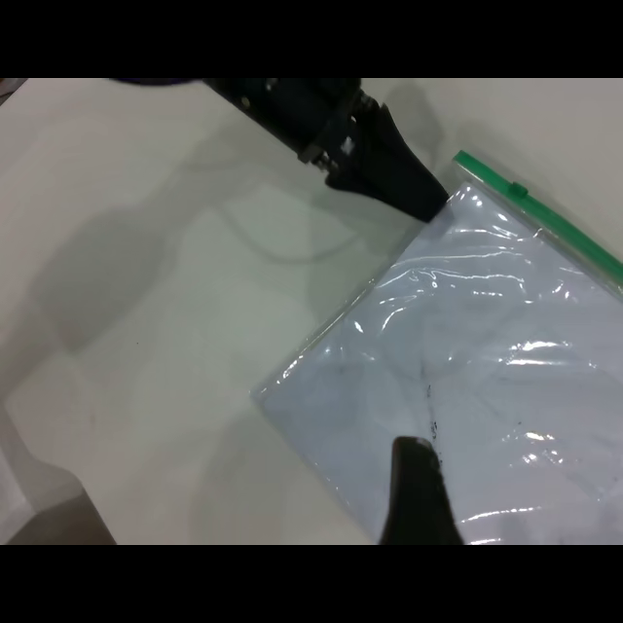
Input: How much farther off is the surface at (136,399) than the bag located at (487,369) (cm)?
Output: 8 centimetres.
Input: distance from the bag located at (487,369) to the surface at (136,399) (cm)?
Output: 24 centimetres.
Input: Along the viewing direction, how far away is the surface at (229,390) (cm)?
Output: 40 centimetres.
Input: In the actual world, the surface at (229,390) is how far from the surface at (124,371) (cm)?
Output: 9 centimetres.
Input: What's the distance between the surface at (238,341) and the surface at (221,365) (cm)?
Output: 2 centimetres.
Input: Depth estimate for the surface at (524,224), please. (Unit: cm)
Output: 37 centimetres.
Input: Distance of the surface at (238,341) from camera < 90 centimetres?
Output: Yes.
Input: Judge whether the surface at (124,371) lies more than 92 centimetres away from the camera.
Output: No.
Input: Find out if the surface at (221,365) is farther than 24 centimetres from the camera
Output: Yes.
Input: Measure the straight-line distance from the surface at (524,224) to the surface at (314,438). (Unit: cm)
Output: 18 centimetres.
